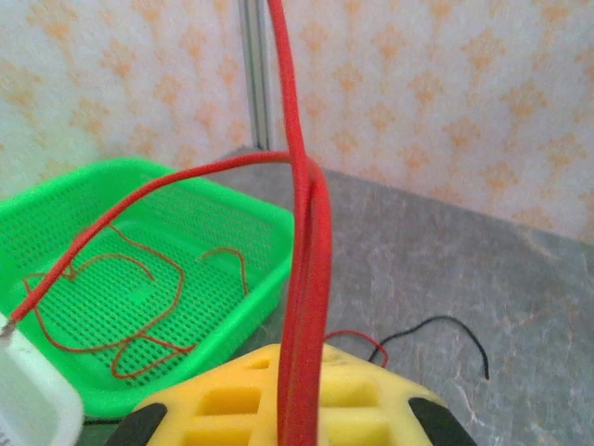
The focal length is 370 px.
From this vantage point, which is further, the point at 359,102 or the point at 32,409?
the point at 359,102

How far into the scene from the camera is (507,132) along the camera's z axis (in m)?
0.553

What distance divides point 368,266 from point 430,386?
0.171 m

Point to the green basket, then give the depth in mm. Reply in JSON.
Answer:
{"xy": [57, 195], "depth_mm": 491}

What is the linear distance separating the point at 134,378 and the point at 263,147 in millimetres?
580

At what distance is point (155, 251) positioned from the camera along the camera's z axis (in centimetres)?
49.8

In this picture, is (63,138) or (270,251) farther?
(63,138)

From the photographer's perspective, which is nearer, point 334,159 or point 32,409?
point 32,409

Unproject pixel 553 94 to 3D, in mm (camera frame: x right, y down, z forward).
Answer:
(359, -178, 497)

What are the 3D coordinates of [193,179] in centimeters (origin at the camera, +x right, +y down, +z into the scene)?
(-13.0, -5.8, 47.8)

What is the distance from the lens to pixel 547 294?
0.433 metres

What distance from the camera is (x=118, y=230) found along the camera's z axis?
51.1cm

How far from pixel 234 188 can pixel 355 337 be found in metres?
0.363

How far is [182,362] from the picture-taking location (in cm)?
26.5

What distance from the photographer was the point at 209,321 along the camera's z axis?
40.7cm

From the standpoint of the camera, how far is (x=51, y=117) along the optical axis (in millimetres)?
476

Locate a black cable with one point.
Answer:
[462, 325]

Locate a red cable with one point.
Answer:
(306, 279)

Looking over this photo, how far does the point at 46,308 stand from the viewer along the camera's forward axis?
0.429 m

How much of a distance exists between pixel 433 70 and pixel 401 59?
0.056 metres
